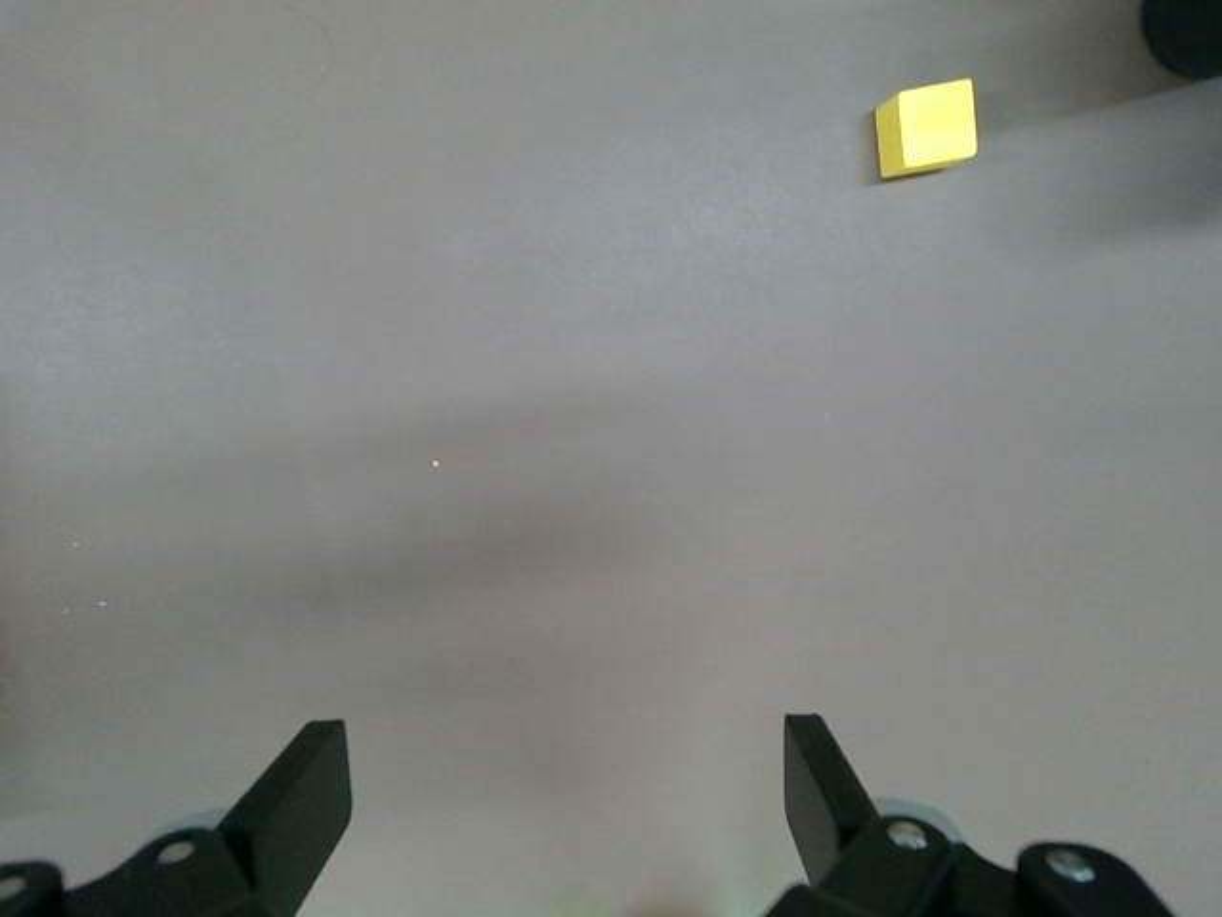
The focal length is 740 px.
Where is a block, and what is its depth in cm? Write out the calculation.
Pixel: (927, 127)
Opposite edges: (918, 89), (934, 169)
Span in the image = √((934 - 918)² + (169 - 89)²) = 82 px
Real span ≈ 5.3 cm
Distance = focal length · real span / span in the image = 740 · 5.3 / 82 = 47.8 cm
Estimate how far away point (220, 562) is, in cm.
61.1
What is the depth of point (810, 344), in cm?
56.8
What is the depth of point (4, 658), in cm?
63.1
